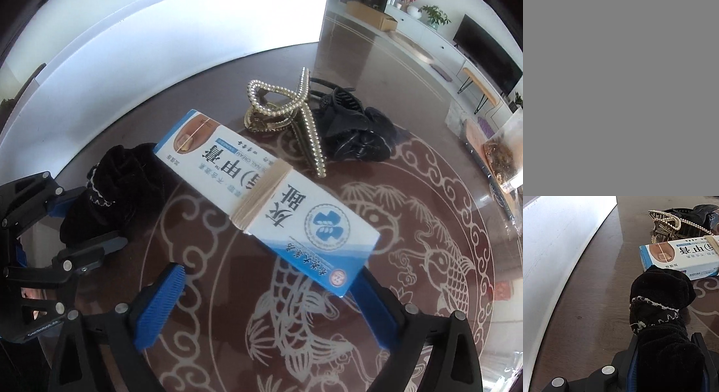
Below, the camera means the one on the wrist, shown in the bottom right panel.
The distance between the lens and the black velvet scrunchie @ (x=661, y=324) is 9.9 centimetres.
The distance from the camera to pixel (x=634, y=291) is 11.4 centimetres.
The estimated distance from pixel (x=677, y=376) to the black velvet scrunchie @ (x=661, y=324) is 3.3 centimetres.
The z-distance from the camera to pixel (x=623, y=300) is 16.2 centimetres.
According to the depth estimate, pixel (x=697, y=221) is 18.8 centimetres from the camera.
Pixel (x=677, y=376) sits 7.9 centimetres from the camera.
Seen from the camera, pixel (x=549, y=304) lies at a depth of 16.5 centimetres.
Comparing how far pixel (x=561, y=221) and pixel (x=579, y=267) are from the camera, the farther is pixel (x=579, y=267).
